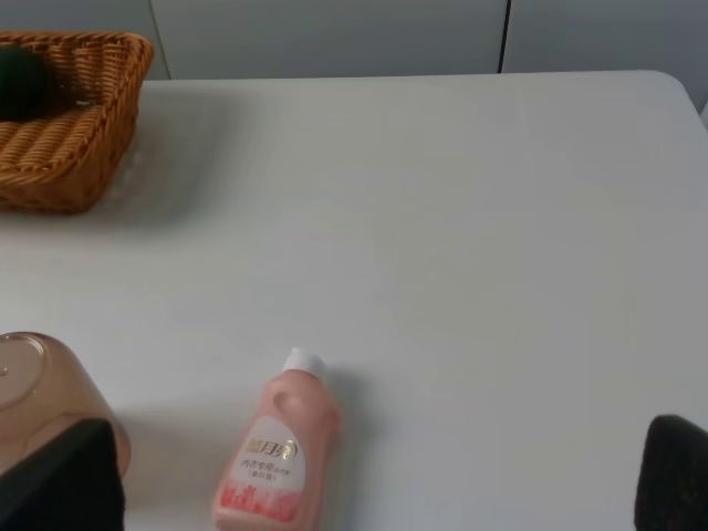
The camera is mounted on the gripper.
measured depth of the point at x=467, y=412 (inches) = 16.0
the point at x=466, y=285 vs the point at x=371, y=81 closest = point at x=466, y=285
the point at x=501, y=225 camera distance (inches) = 20.4
larger camera distance the point at x=220, y=427 or the point at x=389, y=291 = point at x=389, y=291
